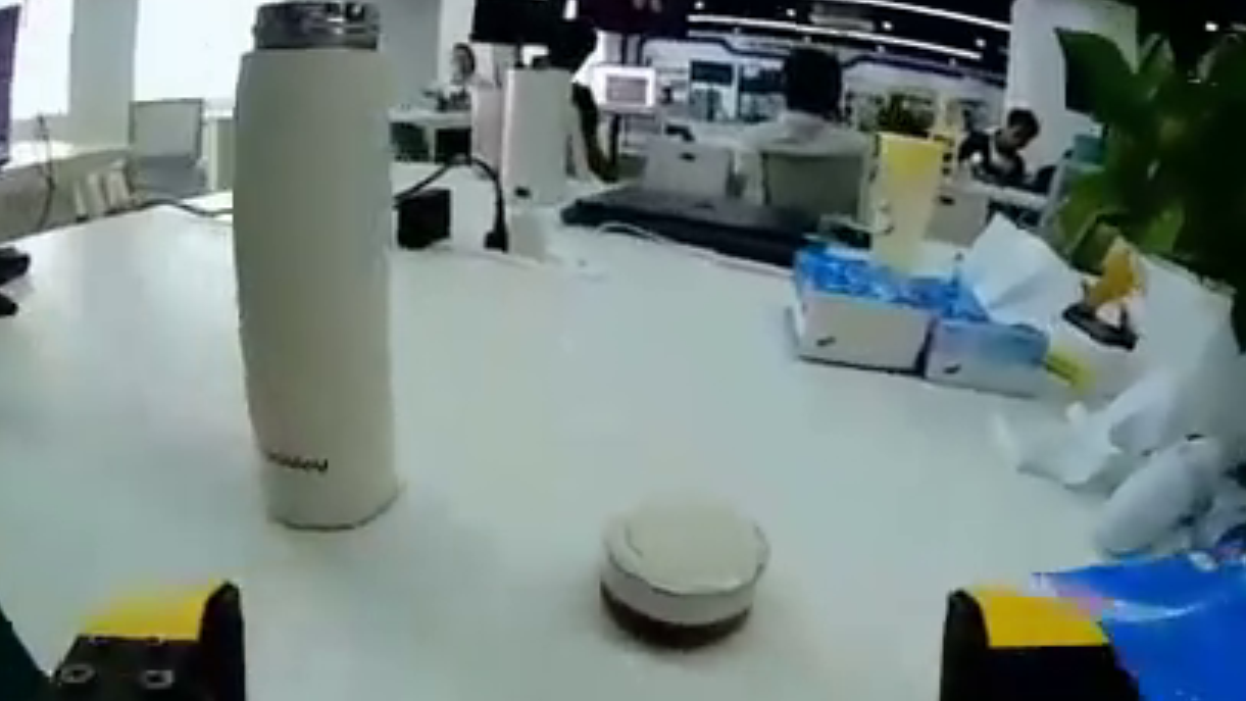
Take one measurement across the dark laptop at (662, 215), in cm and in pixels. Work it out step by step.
True size ≈ 30.8 cm
Edges: (575, 200), (804, 241)
Size in the image = √((804 - 575)² + (241 - 200)²) = 233 px
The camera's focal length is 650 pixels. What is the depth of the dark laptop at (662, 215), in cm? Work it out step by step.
Depth = focal length · true size / size in the image = 650 · 30.8 / 233 = 85.9 cm
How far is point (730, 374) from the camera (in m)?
0.450
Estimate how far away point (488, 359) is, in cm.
44.6
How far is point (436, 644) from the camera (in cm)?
21.2
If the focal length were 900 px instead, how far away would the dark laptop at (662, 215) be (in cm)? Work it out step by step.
Depth = focal length · true size / size in the image = 900 · 30.8 / 233 = 119.0 cm
